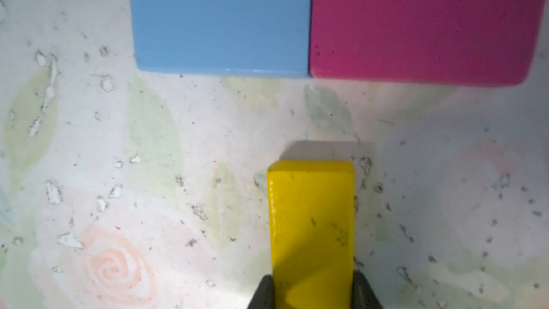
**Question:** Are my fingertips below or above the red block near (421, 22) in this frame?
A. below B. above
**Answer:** A

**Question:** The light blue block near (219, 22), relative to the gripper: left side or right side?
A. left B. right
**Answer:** A

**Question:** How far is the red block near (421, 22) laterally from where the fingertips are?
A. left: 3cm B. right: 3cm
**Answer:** B

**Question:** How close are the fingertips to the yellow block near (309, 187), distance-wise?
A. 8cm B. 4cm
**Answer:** B

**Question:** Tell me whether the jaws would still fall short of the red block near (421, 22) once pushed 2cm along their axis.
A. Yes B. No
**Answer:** B

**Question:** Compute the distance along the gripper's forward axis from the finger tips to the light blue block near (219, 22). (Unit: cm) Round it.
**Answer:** 2cm

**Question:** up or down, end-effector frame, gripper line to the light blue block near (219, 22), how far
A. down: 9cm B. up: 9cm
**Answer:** B

